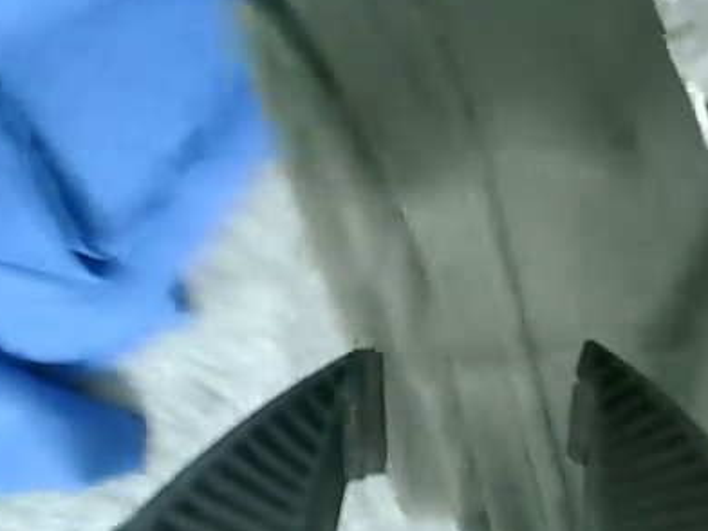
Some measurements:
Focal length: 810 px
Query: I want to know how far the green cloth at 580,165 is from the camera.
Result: 157 mm.
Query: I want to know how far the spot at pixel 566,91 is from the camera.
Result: 151 mm.
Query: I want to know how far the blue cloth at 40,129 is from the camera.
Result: 173 mm.
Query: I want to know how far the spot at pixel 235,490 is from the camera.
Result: 100 mm.
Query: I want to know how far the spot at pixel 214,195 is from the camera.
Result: 183 mm.
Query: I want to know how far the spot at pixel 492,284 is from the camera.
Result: 168 mm.
